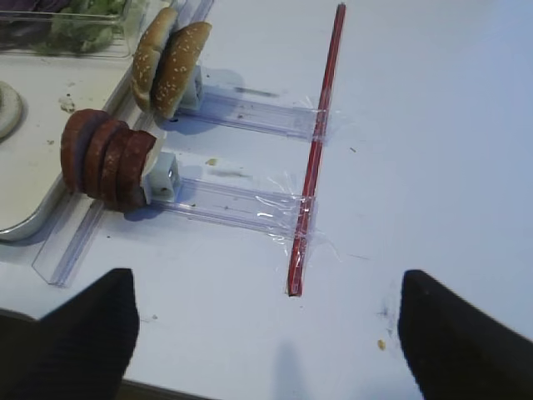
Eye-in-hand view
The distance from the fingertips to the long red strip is 18.7cm.
